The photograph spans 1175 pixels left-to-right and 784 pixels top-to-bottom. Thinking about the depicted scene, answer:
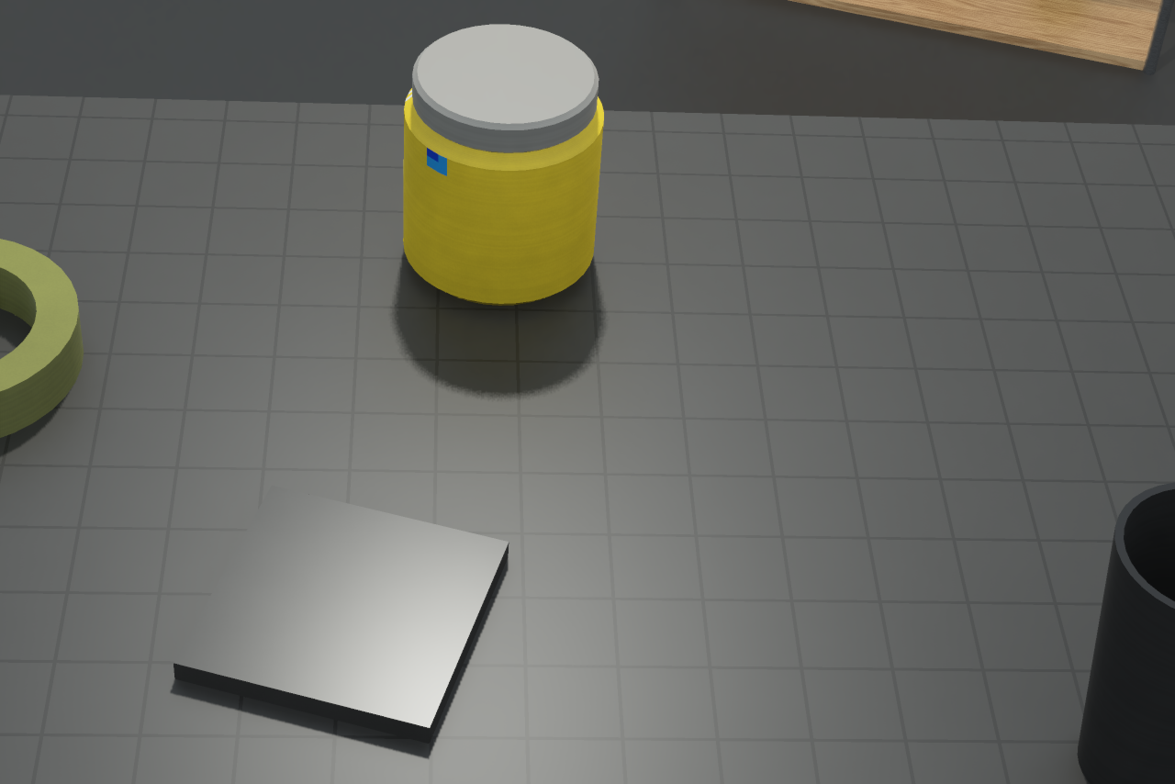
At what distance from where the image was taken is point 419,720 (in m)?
0.81

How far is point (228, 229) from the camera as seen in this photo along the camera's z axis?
1031 mm

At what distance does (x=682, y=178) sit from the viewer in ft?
3.55

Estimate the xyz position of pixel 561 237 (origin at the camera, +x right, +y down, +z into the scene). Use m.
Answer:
(-0.011, -0.067, 0.981)

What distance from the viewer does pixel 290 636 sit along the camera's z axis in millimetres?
838

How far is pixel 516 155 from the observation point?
94.7cm

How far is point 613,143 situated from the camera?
109.9 cm

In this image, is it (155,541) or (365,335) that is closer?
(155,541)

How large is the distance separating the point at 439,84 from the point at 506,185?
5.2 cm

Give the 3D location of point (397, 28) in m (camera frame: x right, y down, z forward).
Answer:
(-0.224, -0.428, 2.667)

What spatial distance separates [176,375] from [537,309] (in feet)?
0.53

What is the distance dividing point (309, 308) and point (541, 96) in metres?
0.14

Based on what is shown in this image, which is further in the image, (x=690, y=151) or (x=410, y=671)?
(x=690, y=151)

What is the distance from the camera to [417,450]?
0.93 meters

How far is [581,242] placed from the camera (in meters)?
1.00

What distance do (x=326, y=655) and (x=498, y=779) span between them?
3.19 inches

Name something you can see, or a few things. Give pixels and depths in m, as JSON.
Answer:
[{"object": "jar", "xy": [501, 163], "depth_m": 0.946}]

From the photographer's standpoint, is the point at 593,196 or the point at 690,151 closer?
the point at 593,196
